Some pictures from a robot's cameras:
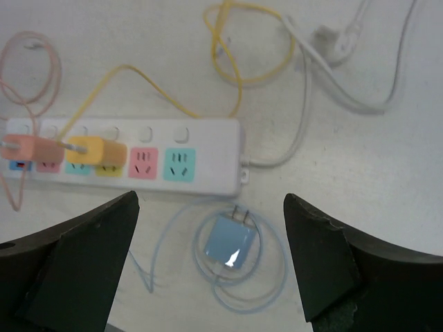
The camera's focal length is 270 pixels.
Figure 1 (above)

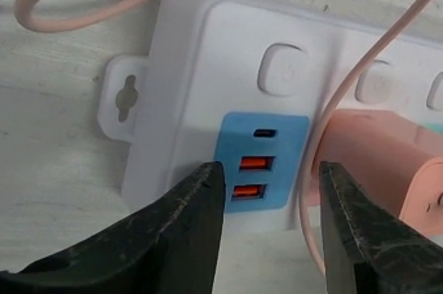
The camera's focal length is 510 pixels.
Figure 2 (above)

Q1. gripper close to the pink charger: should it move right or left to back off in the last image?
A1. left

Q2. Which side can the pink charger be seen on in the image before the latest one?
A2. left

